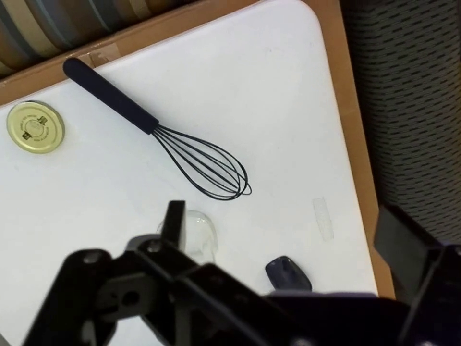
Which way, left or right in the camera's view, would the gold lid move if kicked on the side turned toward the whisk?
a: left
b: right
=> a
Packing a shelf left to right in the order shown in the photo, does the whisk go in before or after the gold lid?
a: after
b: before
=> a
